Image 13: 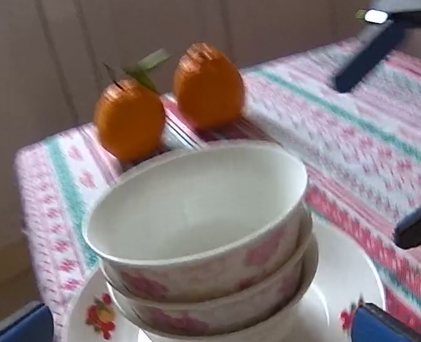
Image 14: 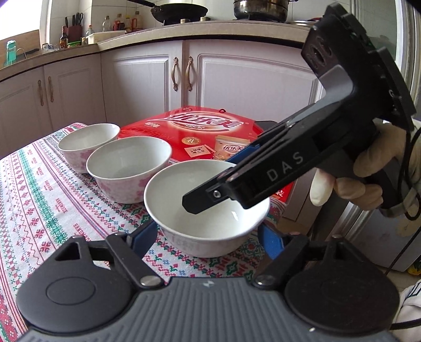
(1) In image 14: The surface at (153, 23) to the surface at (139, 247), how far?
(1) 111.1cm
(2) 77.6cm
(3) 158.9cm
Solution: (3)
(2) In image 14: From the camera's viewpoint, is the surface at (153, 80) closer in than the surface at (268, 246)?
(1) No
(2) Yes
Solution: (1)
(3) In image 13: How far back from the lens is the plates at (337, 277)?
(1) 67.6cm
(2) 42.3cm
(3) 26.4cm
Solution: (3)
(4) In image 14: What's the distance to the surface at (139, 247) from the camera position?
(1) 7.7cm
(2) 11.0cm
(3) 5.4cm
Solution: (2)
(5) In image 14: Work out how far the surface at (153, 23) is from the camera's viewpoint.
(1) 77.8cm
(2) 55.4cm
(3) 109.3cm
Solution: (3)
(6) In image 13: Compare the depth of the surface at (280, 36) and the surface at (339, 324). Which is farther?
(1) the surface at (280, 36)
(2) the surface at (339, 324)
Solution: (1)
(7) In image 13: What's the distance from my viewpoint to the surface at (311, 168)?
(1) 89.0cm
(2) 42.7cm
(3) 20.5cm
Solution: (2)
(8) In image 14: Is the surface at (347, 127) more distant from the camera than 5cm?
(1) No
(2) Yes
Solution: (2)
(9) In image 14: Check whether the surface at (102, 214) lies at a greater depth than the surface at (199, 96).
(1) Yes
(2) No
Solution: (2)
